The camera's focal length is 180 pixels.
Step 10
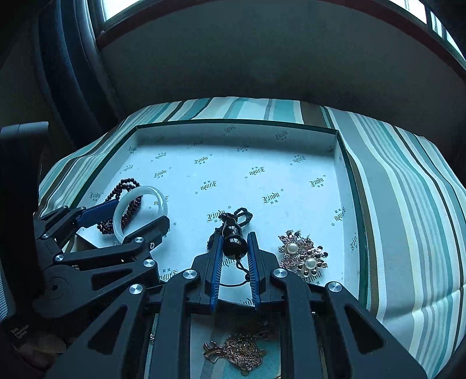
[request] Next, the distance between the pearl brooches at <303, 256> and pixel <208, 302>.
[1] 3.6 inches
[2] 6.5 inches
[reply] 1
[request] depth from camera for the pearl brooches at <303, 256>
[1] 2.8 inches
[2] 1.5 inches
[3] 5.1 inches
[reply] 3
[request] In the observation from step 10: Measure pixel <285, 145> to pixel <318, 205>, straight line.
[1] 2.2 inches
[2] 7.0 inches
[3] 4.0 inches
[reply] 3
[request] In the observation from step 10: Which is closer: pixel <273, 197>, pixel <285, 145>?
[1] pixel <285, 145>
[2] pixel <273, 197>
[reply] 2
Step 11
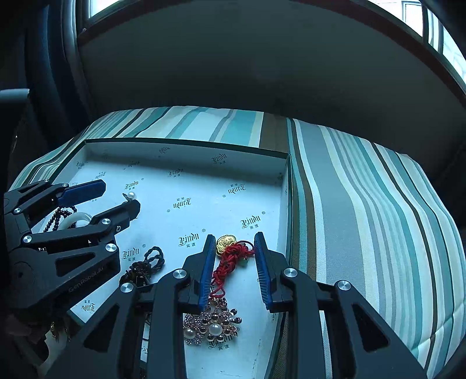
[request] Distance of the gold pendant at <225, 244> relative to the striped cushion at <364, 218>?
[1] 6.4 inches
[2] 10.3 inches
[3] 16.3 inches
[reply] 1
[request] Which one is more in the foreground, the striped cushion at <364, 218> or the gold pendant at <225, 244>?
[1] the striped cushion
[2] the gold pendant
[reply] 2
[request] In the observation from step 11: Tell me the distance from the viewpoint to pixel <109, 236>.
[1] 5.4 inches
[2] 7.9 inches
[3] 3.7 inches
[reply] 3
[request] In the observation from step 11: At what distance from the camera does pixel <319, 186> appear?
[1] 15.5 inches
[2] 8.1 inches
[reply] 2
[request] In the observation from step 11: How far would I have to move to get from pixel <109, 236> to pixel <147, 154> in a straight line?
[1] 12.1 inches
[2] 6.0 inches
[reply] 2
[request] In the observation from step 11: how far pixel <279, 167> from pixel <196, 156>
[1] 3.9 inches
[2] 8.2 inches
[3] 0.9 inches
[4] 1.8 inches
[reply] 1
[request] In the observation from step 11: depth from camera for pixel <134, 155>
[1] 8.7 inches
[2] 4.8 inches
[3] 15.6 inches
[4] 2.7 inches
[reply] 1
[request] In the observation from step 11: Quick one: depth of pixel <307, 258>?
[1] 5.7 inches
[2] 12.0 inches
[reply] 1
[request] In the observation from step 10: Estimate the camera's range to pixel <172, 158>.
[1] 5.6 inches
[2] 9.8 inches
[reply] 2
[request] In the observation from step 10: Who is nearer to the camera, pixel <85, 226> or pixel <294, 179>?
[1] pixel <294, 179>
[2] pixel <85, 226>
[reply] 2
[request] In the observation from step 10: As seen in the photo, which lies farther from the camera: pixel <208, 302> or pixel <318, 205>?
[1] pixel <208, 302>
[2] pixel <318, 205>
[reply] 2
